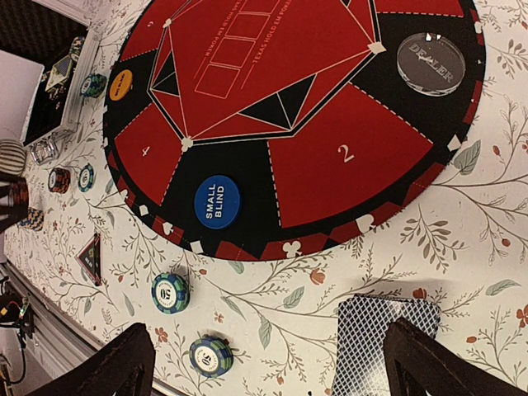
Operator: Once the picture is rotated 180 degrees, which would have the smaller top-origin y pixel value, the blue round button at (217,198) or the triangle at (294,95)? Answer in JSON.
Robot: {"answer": "the blue round button"}
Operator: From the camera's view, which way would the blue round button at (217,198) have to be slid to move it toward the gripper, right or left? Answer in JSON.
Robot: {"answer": "right"}
